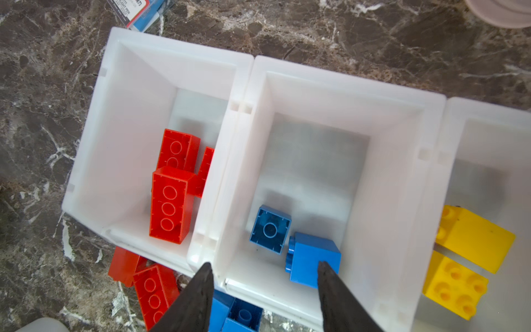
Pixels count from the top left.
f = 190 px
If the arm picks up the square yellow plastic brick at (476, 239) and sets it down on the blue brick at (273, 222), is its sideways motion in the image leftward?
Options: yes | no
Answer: yes
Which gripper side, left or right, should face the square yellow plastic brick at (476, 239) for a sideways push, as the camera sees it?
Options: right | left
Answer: right
